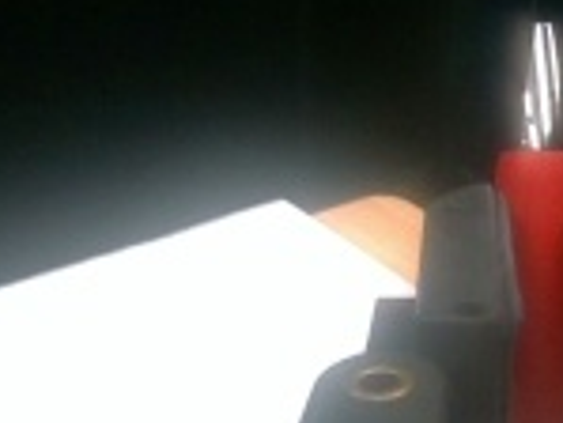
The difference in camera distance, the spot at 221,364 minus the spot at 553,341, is 14in.
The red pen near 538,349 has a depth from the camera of 4in.
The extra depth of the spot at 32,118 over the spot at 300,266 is 13in.
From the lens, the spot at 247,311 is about 19in away.
